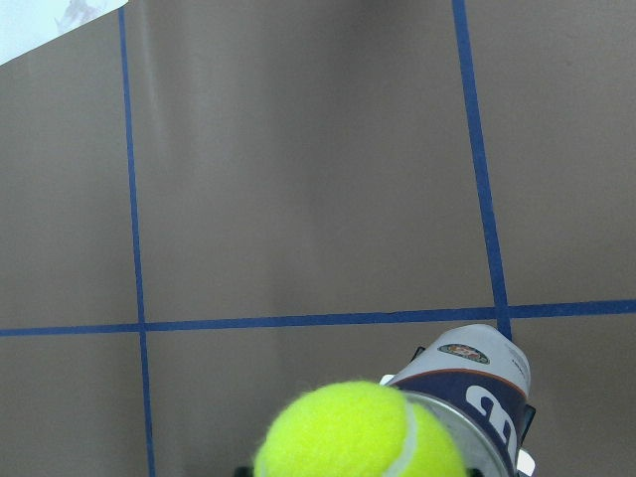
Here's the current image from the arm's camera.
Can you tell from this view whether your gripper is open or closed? No, too little of the gripper's fingers is visible to tell for sure.
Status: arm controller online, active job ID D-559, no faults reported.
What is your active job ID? The active job ID is D-559.
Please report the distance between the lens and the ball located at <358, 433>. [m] Somewhere near 0.13 metres.
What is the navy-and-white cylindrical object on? It is on a greyish-brown surface marked with blue lines.
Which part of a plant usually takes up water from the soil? The roots usually take up water from the soil.
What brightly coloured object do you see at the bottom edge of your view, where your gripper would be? A yellow-green ball
